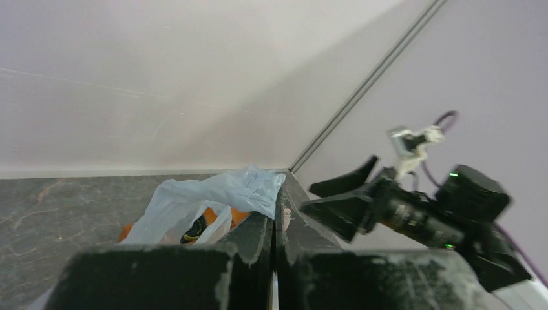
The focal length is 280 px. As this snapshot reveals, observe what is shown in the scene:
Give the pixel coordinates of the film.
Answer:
(220,194)

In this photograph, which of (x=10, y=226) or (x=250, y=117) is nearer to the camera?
(x=10, y=226)

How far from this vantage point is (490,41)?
29.55 inches

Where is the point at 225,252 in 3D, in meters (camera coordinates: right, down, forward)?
(-0.006, 0.012, 0.034)

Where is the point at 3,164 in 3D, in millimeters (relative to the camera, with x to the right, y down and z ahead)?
(-554, 17, 558)

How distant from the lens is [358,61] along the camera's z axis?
89.6 cm

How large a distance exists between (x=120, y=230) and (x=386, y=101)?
86.2 centimetres

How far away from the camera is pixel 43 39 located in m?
0.44

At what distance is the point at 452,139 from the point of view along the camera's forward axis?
810 mm

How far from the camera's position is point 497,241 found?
35.9cm

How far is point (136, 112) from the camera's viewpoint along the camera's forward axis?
0.63m

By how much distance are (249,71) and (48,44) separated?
0.40 m

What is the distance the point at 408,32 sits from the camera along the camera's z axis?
894 mm

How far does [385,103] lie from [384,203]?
0.68 meters

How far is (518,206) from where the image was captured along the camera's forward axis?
2.312ft

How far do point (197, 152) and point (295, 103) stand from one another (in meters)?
0.34

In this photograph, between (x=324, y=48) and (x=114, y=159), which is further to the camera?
(x=324, y=48)

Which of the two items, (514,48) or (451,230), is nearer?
(451,230)
